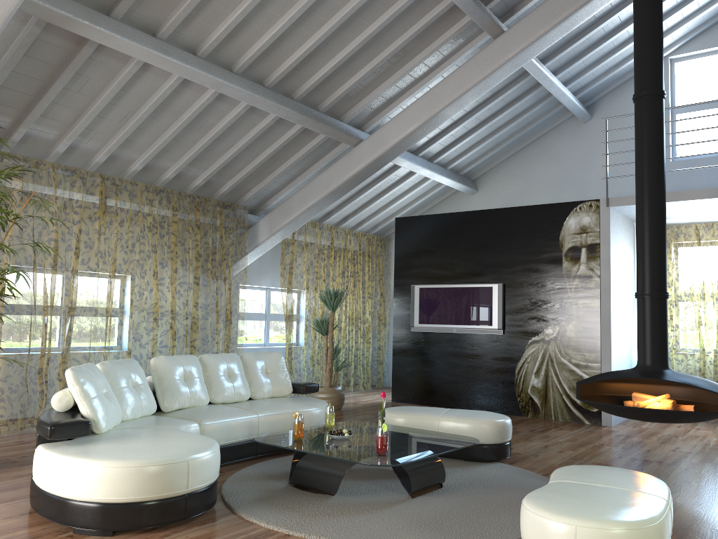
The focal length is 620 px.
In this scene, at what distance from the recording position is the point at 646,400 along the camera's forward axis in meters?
4.89

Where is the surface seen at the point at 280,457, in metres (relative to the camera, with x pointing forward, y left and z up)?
(4.91, 0.62, -1.49)

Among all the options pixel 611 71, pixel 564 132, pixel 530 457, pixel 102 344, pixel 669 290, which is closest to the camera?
pixel 530 457

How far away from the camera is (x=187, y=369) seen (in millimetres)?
4939

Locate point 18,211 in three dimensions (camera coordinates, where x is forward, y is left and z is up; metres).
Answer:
(10.46, 5.73, 0.97)

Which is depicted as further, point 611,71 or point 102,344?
point 102,344

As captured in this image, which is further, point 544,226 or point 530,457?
point 544,226

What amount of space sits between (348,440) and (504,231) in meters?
4.52

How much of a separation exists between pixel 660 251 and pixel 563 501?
2.92 meters

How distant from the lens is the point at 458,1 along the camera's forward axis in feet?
19.0

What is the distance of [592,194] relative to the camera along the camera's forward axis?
8977mm

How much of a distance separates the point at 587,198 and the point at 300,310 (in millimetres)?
7782

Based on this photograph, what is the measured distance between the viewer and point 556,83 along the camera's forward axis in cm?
778

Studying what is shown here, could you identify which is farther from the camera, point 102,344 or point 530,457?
point 102,344

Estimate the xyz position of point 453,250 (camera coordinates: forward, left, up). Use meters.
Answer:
(8.34, -1.26, 0.25)

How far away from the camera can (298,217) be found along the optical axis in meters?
7.92

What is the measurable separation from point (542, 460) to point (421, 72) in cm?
432

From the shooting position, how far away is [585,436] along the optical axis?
6338mm

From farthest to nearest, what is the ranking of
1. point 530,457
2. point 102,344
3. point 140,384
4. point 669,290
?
point 669,290, point 102,344, point 530,457, point 140,384

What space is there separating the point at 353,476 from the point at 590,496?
6.61 feet

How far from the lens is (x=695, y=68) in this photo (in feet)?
27.7

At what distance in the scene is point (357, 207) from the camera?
9632mm

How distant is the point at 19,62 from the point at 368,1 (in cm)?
303
